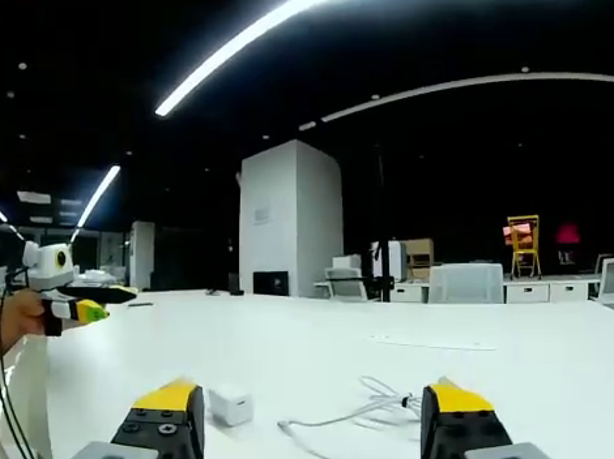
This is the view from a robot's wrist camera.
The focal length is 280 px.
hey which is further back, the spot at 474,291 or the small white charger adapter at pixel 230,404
The spot at 474,291 is further away.
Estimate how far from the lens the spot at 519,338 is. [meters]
About 0.422 meters.
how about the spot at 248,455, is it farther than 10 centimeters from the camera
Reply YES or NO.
YES
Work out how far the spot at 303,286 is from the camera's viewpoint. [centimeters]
The camera is 309.5 centimeters from the spot at 303,286.
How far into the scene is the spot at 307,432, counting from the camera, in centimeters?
That's 21.5 centimeters.
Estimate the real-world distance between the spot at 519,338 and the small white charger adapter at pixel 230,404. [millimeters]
Roughly 563 millimeters.
